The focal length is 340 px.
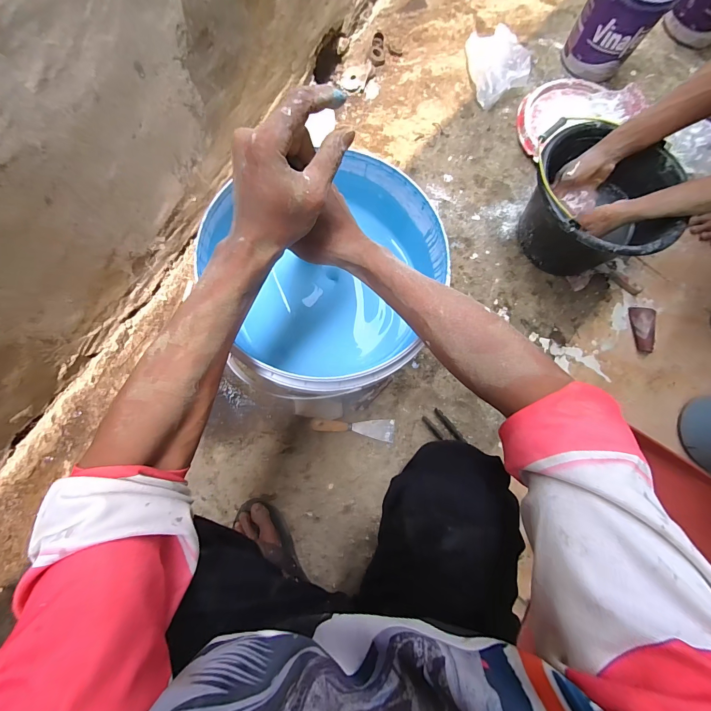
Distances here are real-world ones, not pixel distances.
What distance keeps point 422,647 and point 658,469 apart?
773 millimetres

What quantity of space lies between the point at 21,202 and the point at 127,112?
0.20 m

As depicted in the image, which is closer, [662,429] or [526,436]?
[526,436]

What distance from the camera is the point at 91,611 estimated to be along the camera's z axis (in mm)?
207

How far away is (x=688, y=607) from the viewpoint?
176mm

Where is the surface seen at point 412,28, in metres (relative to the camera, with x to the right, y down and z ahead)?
(0.160, -0.922, 0.956)

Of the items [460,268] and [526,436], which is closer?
[526,436]

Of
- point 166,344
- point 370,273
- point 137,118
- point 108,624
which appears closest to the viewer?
point 108,624

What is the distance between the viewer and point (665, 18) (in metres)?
0.97

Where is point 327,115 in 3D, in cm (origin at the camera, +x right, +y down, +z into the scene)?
(-6.7, -57.7, 81.5)

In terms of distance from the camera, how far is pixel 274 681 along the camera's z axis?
25.0cm

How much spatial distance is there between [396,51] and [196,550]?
1239 mm

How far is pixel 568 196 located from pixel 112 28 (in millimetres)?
822

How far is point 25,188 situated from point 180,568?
0.52 metres

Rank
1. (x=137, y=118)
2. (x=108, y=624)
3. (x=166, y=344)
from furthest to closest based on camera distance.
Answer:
(x=137, y=118)
(x=166, y=344)
(x=108, y=624)

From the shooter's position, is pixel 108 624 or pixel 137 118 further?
pixel 137 118

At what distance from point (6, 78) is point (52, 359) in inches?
16.98

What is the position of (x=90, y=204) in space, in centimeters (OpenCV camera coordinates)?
(-41.8, -23.7, 53.5)

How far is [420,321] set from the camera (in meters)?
0.33

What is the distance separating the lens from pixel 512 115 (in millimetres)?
906

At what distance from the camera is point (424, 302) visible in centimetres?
31.7

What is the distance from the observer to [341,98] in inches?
10.44

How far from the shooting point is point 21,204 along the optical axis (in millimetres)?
455
